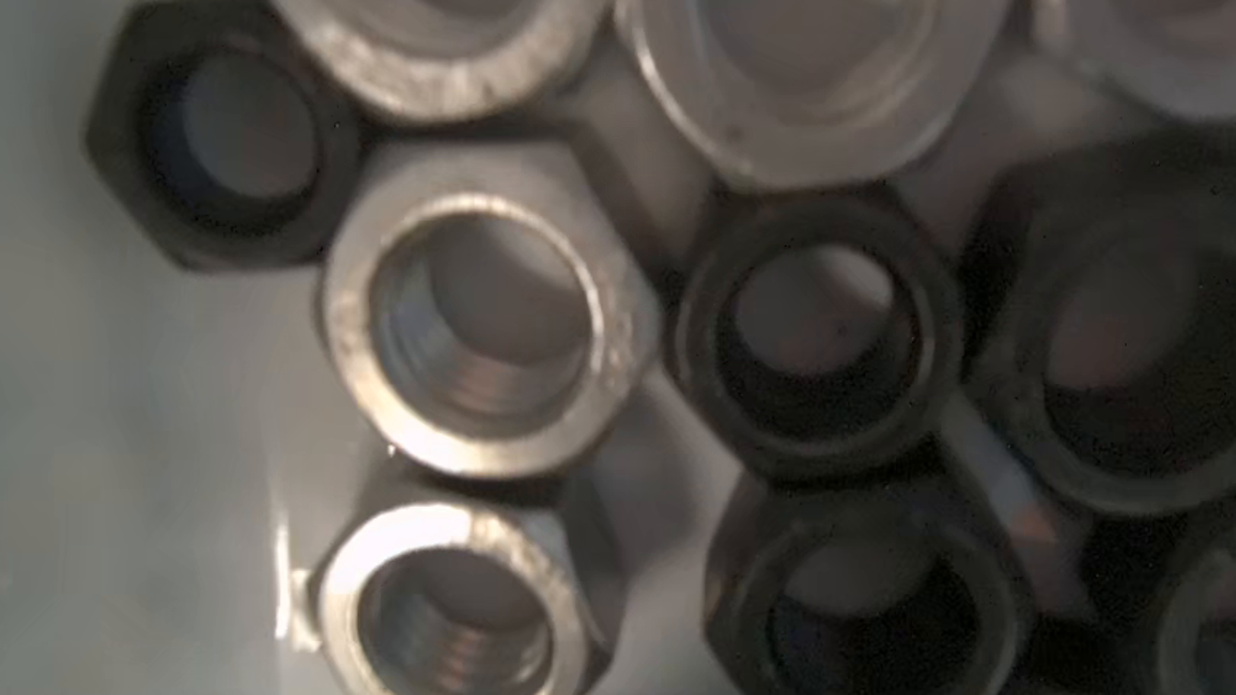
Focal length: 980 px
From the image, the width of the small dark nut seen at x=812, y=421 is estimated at 2.2cm.
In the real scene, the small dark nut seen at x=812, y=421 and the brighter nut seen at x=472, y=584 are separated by 3.5cm, point to point.
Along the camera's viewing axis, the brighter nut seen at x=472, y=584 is 9.0cm out.
